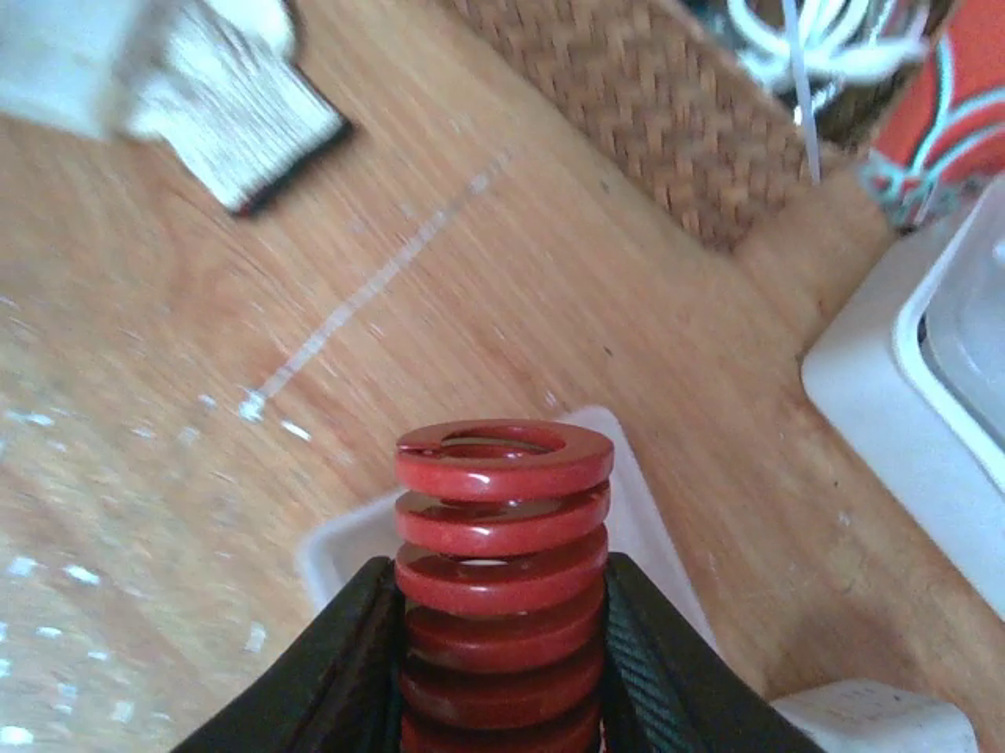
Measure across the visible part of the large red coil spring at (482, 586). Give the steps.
Actual size: about 2.7 cm
Edges: (399, 586), (603, 586)
Apparent size = 603 - 399 = 204 px
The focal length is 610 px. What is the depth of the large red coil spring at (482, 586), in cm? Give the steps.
Distance = focal length * actual size / apparent size = 610 * 2.7 / 204 = 8.1 cm
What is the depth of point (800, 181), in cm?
25.2
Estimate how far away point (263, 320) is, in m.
0.246
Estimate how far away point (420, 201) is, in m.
0.280
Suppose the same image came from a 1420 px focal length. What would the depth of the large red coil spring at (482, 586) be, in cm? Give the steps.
Distance = focal length * actual size / apparent size = 1420 * 2.7 / 204 = 18.8 cm
